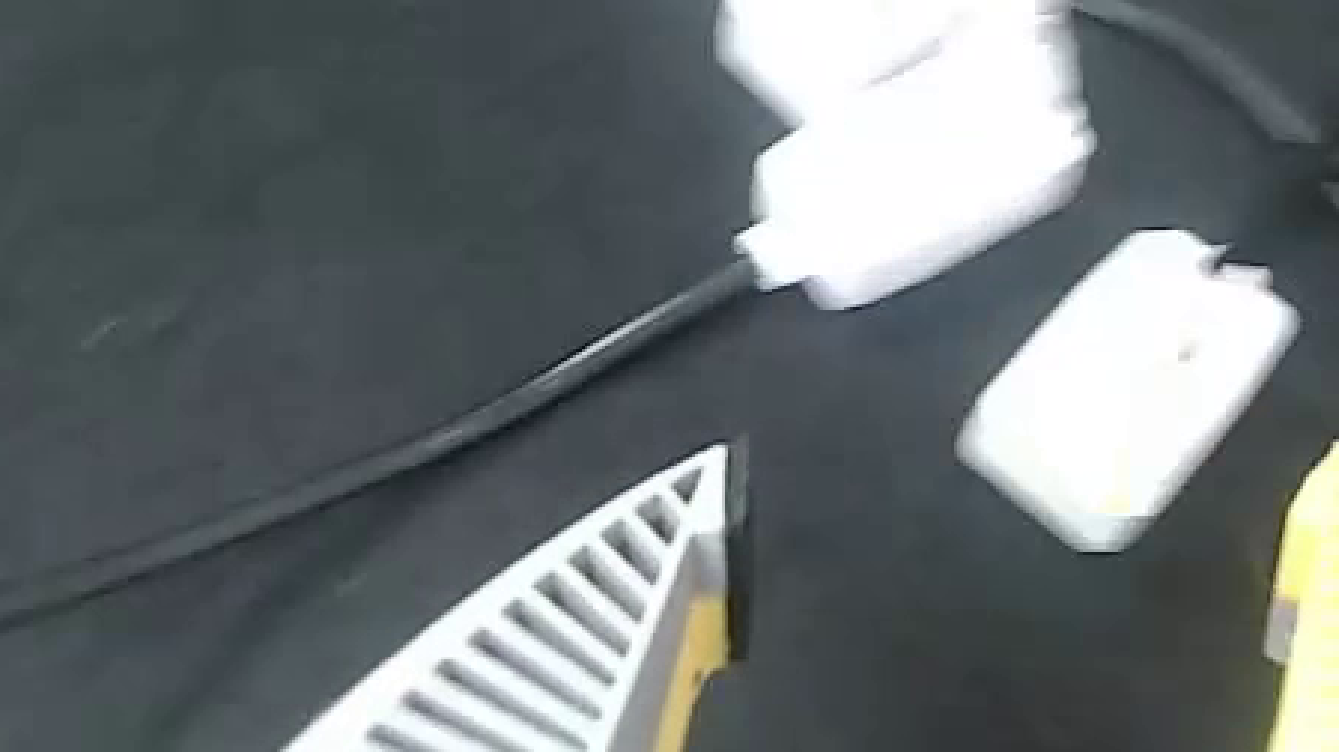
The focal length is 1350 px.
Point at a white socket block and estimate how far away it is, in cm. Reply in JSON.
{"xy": [1128, 386], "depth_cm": 20.3}
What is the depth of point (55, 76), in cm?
23.7
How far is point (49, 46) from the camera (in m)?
0.240
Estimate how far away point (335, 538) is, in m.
0.204
